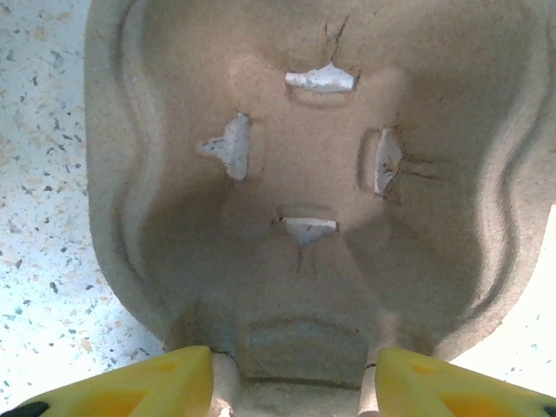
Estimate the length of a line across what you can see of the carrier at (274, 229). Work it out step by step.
Real size: about 9.4 cm
Edge pixels: (91, 229), (544, 229)
Size in pixels = 544 - 91 = 453 px
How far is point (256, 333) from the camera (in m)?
0.085
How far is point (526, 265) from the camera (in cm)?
7.6
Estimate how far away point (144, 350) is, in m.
0.138
